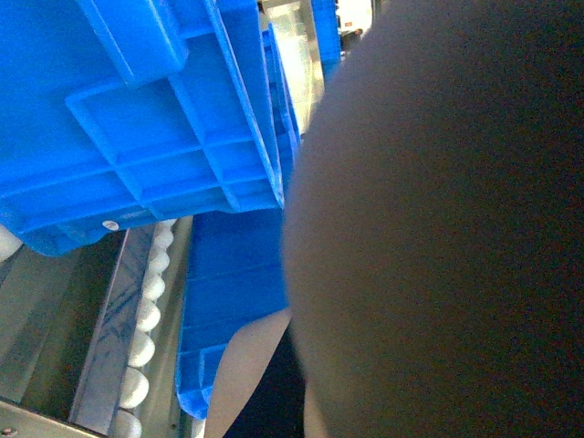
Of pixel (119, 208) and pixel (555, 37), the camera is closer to pixel (555, 37).
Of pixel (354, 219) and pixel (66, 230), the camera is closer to pixel (354, 219).
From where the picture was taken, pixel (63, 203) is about 0.197 m away.
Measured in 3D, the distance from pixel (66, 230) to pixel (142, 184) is 0.060 m.
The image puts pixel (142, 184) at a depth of 0.196 m.
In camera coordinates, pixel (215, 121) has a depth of 0.176 m.
